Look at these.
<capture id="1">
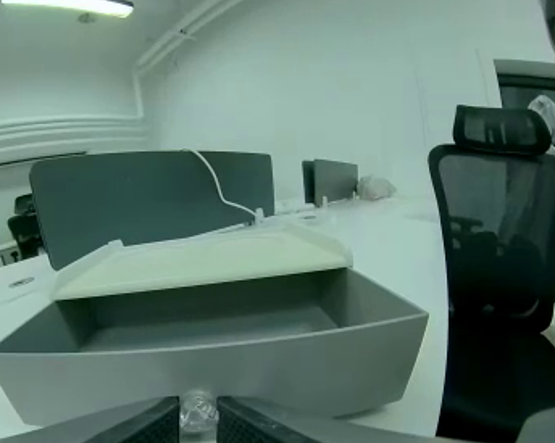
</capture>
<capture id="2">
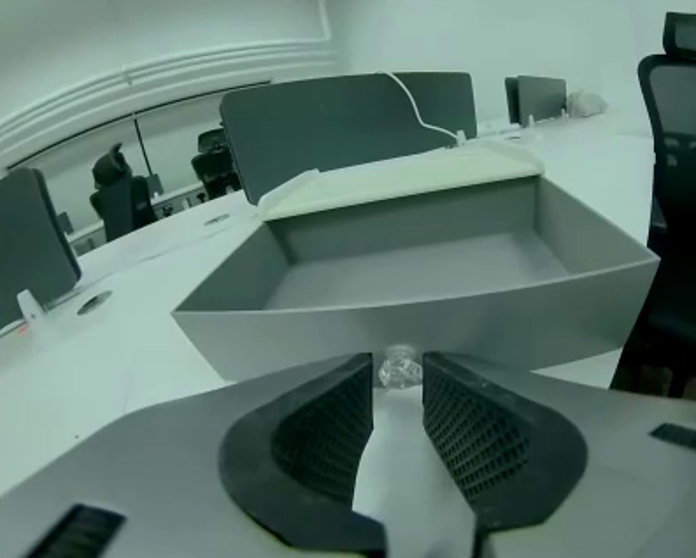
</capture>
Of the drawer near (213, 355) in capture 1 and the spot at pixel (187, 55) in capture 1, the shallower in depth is the drawer near (213, 355) in capture 1.
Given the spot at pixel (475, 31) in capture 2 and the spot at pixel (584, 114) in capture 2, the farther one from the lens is the spot at pixel (475, 31) in capture 2.
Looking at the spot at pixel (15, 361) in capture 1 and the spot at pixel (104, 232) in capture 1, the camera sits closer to the spot at pixel (15, 361) in capture 1.
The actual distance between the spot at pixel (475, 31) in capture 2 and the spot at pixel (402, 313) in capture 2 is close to 9 feet.
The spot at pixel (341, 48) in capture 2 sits 9 feet from the camera.
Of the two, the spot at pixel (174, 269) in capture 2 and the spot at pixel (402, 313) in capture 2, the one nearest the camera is the spot at pixel (402, 313) in capture 2.
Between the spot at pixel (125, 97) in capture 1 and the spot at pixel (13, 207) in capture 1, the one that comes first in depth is the spot at pixel (13, 207) in capture 1.
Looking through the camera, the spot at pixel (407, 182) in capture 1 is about 7 feet away.
